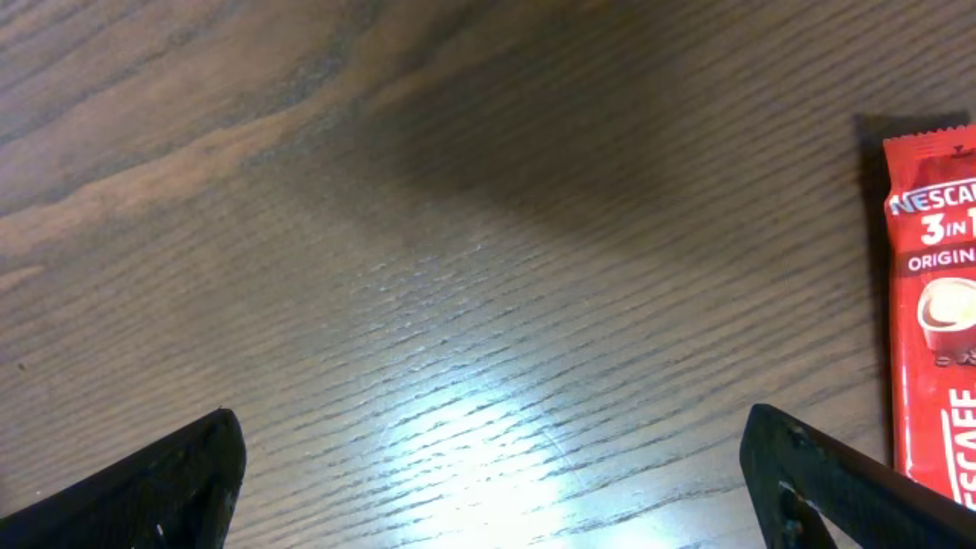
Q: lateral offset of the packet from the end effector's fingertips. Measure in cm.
right: 12.7 centimeters
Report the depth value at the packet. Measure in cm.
around 13.9 centimeters
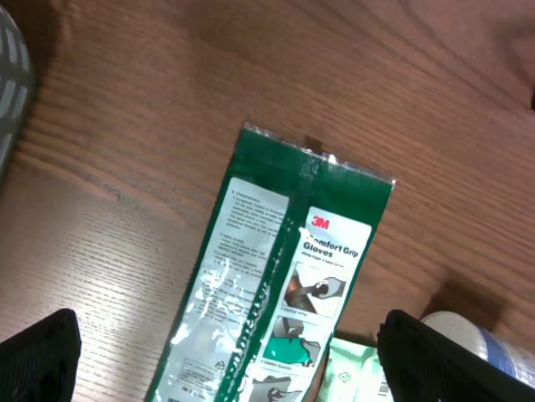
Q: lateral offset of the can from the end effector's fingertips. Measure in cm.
right: 22.5 centimeters
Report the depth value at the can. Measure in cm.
around 28.6 centimeters
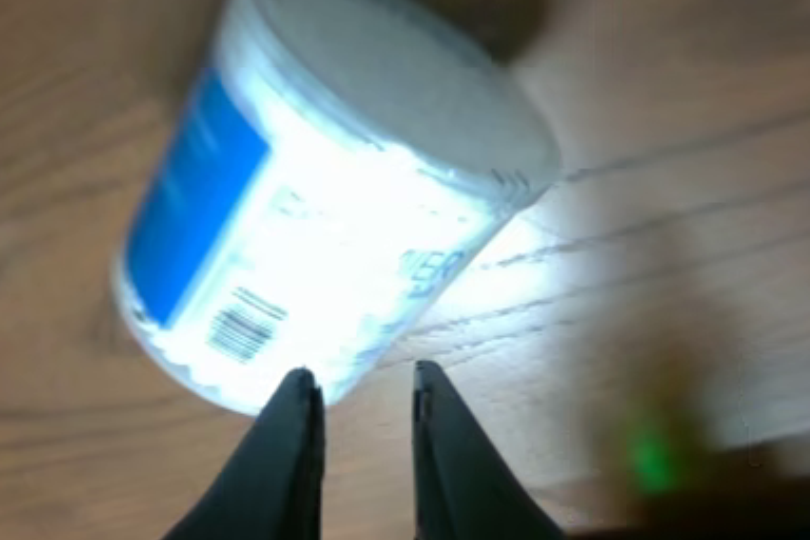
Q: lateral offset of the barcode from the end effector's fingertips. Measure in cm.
left: 2.2 centimeters
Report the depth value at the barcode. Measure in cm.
around 14.4 centimeters
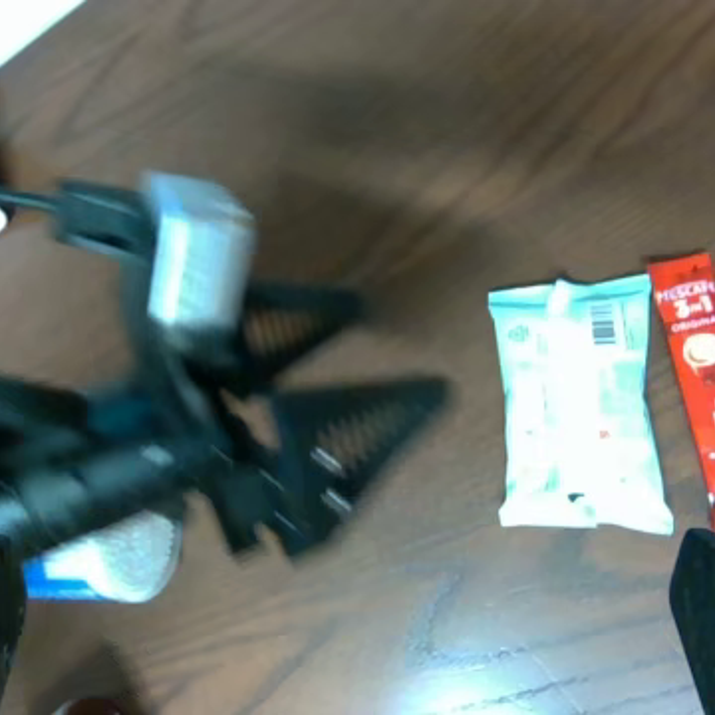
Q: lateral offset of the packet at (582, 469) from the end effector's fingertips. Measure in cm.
right: 12.8 centimeters
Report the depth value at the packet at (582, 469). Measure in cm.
around 33.7 centimeters
